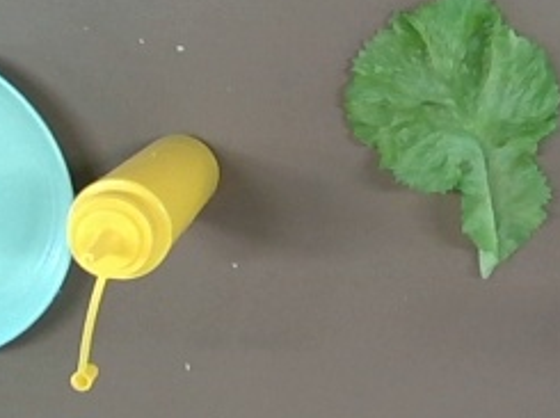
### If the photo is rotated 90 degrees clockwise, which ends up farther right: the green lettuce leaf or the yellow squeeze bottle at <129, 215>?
the green lettuce leaf

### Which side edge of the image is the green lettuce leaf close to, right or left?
right

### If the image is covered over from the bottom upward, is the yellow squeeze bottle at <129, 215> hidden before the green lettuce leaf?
yes

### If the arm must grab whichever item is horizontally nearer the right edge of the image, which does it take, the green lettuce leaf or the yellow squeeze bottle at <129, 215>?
the green lettuce leaf

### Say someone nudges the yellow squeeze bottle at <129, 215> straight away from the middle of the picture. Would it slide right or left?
left

